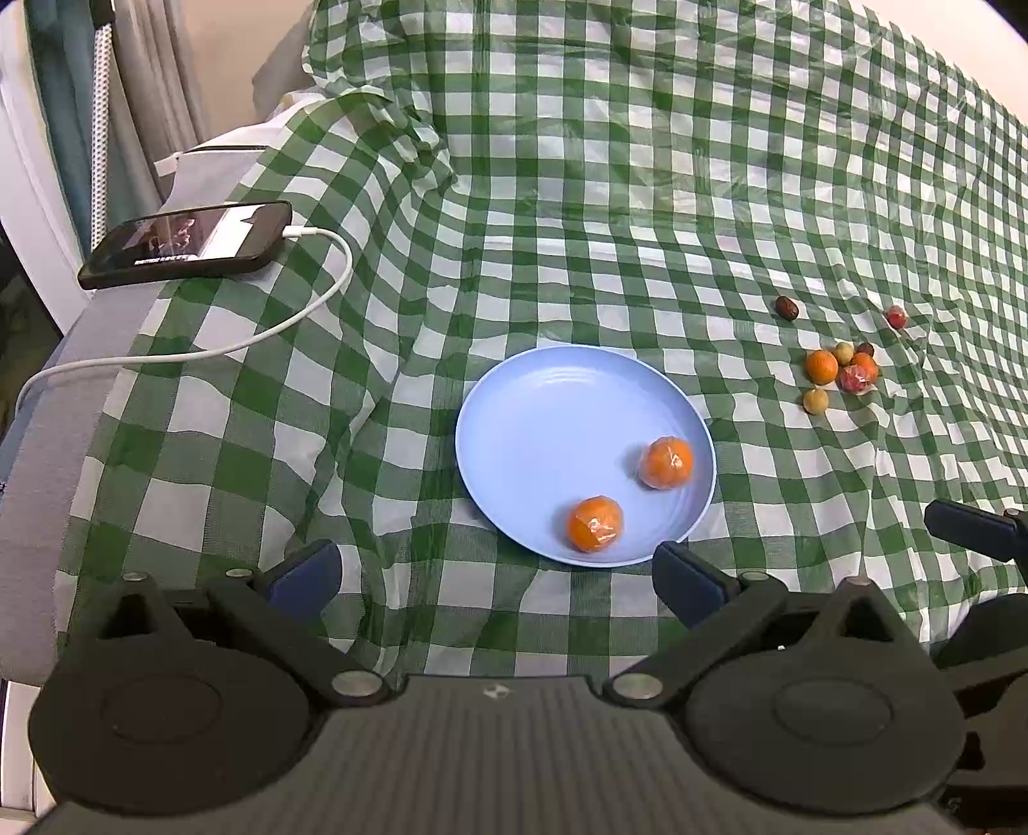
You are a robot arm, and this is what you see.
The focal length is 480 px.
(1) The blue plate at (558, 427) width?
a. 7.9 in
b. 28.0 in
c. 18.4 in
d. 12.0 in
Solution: a
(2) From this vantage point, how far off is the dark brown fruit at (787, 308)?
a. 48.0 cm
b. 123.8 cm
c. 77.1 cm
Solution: a
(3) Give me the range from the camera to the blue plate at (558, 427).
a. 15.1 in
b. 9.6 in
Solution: a
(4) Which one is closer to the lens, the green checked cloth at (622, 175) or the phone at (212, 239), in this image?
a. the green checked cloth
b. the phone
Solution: b
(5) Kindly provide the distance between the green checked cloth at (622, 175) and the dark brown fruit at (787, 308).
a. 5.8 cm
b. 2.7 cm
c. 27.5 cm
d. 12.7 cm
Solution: c
